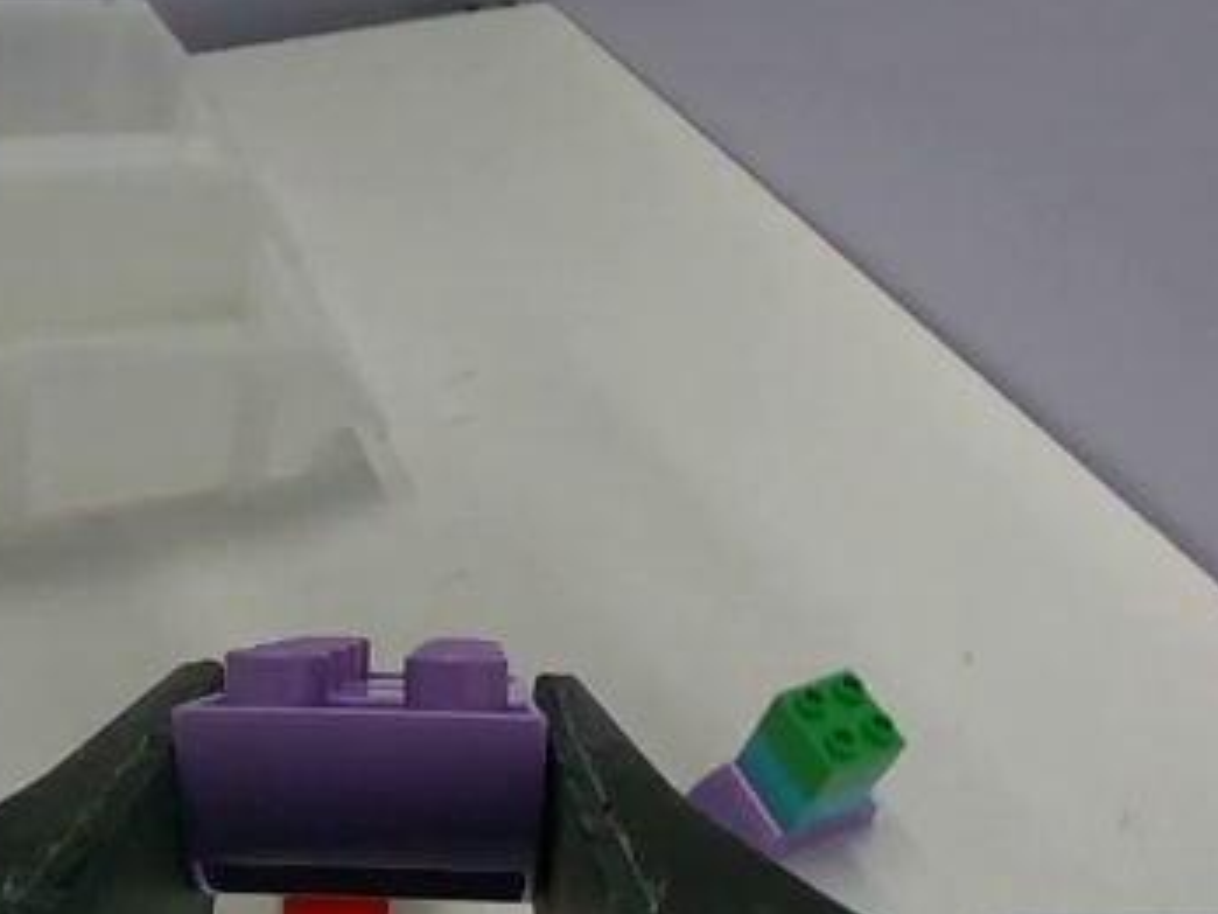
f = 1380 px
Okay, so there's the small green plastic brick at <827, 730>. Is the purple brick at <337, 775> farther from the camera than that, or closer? Closer.
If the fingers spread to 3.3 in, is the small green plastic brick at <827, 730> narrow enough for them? Yep.
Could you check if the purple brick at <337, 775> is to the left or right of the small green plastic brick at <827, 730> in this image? Left.
